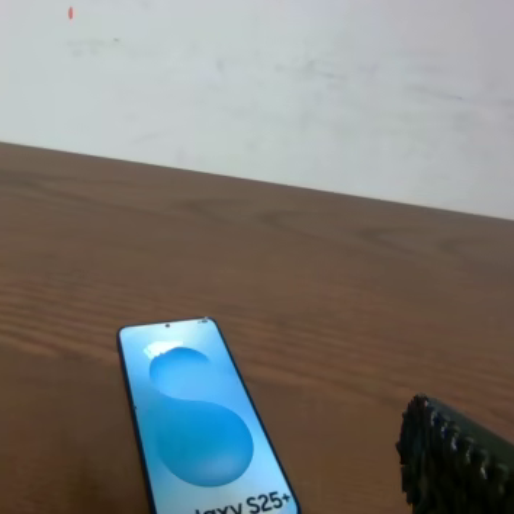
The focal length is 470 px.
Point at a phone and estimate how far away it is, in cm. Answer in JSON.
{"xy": [212, 468], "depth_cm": 25.4}
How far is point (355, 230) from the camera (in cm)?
53.2
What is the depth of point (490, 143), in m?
0.57
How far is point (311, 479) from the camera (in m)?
0.27
